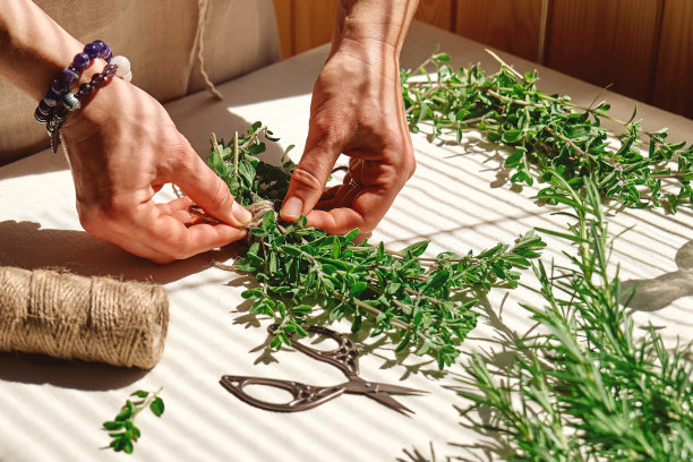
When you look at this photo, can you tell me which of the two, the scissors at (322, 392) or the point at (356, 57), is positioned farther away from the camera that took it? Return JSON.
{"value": "point at (356, 57)"}

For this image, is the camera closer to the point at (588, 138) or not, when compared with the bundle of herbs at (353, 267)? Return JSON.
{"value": false}

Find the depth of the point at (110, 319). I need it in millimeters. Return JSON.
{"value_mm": 671}

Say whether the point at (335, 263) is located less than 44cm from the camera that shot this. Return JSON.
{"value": false}

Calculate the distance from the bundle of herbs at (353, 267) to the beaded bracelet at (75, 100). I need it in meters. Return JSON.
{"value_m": 0.193}

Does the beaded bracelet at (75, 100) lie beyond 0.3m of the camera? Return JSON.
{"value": true}

